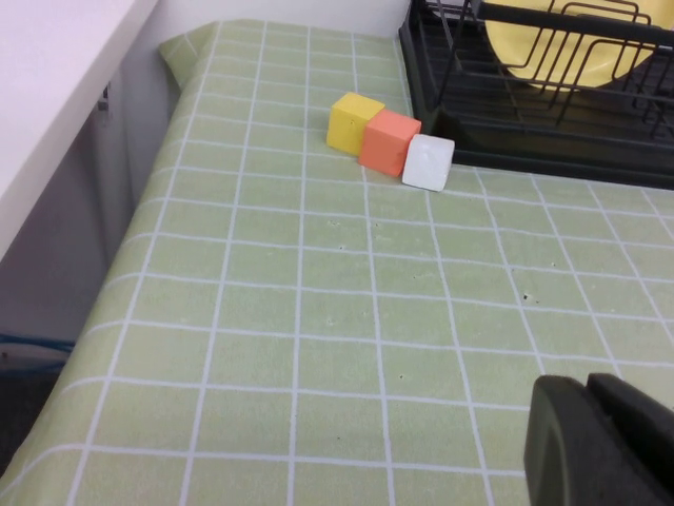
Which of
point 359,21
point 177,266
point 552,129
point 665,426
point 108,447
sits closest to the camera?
point 665,426

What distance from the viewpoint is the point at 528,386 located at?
0.36 metres

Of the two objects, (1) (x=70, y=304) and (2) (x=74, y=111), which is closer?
(2) (x=74, y=111)

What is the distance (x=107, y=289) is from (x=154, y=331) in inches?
1.94

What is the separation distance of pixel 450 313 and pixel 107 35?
38.4 centimetres

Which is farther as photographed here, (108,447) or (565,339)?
(565,339)

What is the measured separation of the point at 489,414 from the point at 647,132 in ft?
1.20

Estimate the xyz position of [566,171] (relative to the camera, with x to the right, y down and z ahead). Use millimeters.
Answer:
(194, -80, 537)

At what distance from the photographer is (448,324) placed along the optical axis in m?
0.39

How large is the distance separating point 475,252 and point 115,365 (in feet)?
0.82

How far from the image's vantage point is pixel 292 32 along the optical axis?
0.69 m

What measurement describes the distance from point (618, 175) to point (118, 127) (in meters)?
0.56

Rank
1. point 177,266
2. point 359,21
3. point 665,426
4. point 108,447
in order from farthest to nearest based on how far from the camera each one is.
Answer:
point 359,21, point 177,266, point 108,447, point 665,426

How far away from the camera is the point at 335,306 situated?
15.20 inches

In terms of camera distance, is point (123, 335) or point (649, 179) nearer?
point (123, 335)

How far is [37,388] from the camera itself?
43.30 inches

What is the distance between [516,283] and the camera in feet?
1.40

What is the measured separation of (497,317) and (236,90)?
0.32 m

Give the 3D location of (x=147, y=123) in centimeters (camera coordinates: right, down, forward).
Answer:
(-22.6, -17.4, 78.2)

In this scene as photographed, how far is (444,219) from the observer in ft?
1.54

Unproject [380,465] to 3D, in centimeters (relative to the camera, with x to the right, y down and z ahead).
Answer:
(2.3, 9.6, 30.9)

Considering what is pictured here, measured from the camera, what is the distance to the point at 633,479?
0.08 m

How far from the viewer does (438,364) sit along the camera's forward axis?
1.192 feet
